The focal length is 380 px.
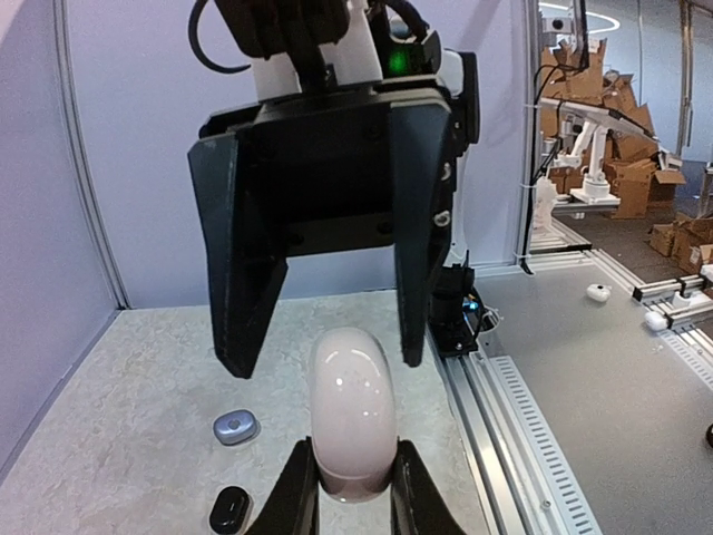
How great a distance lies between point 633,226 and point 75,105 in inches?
163.42

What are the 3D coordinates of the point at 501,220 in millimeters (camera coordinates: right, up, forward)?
(349, 100, 846)

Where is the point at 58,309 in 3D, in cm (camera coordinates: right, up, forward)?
(-62.0, -9.8, 62.8)

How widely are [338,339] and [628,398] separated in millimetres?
594

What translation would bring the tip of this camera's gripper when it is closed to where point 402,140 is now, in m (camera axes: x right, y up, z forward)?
(0.014, 0.089, 0.017)

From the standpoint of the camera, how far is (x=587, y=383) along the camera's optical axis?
1.652 feet

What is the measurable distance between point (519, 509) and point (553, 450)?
102 mm

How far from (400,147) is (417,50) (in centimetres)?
15.1

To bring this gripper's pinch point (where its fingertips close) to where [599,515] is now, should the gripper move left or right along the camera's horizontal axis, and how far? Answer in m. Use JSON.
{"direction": "right", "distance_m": 0.286}

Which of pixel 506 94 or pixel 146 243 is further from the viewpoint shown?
pixel 146 243

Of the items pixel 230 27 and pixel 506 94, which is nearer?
pixel 230 27

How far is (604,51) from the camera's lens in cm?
301.4

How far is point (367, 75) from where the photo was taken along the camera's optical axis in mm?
137

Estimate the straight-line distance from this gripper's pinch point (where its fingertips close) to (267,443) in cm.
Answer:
44.5

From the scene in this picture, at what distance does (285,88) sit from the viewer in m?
0.138

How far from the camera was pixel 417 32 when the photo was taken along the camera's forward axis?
0.220 metres

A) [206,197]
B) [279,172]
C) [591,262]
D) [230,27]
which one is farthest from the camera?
[591,262]

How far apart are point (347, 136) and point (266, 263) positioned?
0.056m

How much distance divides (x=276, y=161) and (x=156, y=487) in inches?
19.04

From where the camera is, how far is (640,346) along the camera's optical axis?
55.3 centimetres

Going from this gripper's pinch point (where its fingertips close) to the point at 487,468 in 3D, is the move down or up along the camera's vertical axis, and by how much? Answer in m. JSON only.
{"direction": "down", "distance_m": 0.203}

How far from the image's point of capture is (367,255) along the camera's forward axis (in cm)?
85.4

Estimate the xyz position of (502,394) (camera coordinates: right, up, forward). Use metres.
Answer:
(0.224, -0.197, 0.517)

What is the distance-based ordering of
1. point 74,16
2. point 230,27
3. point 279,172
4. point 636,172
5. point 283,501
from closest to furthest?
1. point 283,501
2. point 230,27
3. point 279,172
4. point 74,16
5. point 636,172

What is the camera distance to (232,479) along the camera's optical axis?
416 millimetres

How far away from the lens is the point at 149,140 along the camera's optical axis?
0.721 meters

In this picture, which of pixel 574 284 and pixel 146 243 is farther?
pixel 146 243
